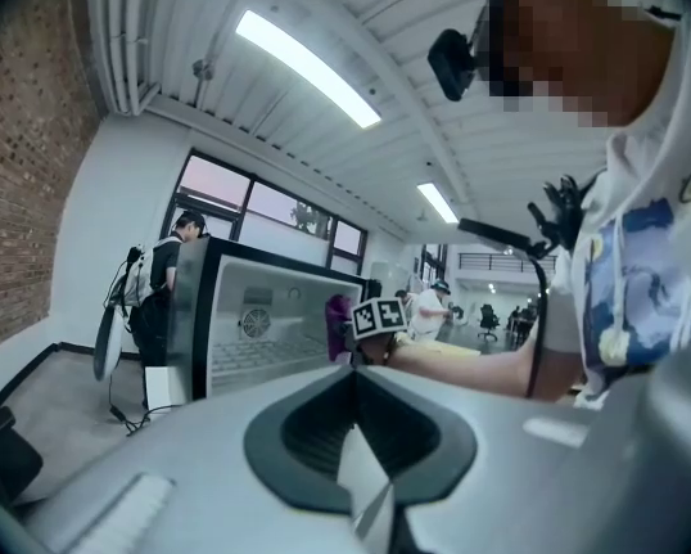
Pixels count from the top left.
please estimate depth for point <369, 98>
[a] 2.12 m
[b] 1.23 m

b

Is point <382, 126> out past 0.7 m from the camera?
[a] No
[b] Yes

b

Tell me how far into the scene the fridge at <258, 324> sits, measured from the camera.
[a] 0.25 m
[b] 0.46 m
[c] 0.14 m

b

Looking at this photo, would you say point <486, 266> is nearer to the camera than point <275, 149>?
[a] Yes
[b] No

b

Point <323, 323> closer than point <414, 190>?
[a] Yes
[b] No

a

From the camera, how far is point <357, 262>?
[a] 1.84 m
[b] 3.79 m

b

Distance, point <414, 190> to the fridge at <258, 324>?
[a] 2.76 m
[b] 1.29 m

a

